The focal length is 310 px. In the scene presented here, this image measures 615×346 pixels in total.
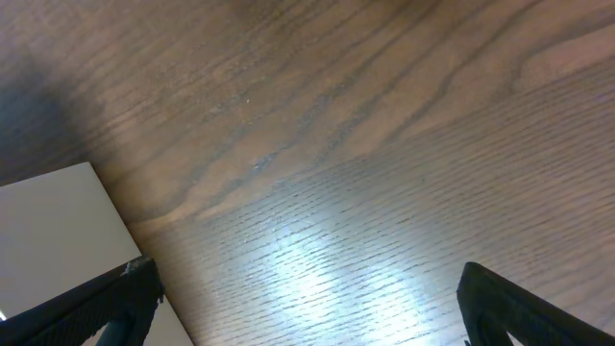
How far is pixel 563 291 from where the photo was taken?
205mm

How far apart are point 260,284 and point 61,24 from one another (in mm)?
224

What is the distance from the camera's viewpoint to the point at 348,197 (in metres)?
0.208

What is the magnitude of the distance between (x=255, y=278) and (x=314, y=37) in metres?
0.173

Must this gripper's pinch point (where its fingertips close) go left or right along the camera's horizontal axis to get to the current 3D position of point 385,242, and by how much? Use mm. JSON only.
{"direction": "right", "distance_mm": 56}

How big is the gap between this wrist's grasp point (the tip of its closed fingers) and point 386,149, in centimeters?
12.4

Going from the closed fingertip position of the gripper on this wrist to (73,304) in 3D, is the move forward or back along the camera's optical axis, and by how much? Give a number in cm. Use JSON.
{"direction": "back", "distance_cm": 2.7}

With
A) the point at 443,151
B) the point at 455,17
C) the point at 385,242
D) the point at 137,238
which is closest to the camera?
the point at 455,17

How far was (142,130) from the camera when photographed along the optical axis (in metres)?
0.215

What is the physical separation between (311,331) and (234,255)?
84 millimetres

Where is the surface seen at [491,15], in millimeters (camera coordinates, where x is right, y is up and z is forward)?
(102, 85, 169)

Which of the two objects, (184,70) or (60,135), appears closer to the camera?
(184,70)

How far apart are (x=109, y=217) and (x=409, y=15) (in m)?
0.241

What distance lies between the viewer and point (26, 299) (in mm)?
161

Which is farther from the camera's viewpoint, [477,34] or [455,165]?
[455,165]

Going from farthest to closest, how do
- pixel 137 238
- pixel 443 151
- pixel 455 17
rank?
pixel 137 238 → pixel 443 151 → pixel 455 17

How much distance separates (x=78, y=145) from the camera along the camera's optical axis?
225mm

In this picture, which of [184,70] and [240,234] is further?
[240,234]

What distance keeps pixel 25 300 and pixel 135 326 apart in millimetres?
127

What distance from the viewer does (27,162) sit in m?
0.235

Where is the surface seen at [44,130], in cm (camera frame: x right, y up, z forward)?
(-19.0, 3.0, 22.5)

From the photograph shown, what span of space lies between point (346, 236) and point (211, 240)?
9.9 cm

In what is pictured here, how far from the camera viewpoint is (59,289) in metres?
0.177

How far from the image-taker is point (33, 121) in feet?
0.737

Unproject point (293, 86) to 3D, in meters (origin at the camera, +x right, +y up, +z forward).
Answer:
(-0.007, 0.053, 0.193)

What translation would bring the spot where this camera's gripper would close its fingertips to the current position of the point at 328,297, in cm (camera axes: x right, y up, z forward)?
(1.8, -5.8, 13.6)

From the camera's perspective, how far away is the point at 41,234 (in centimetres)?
17.8
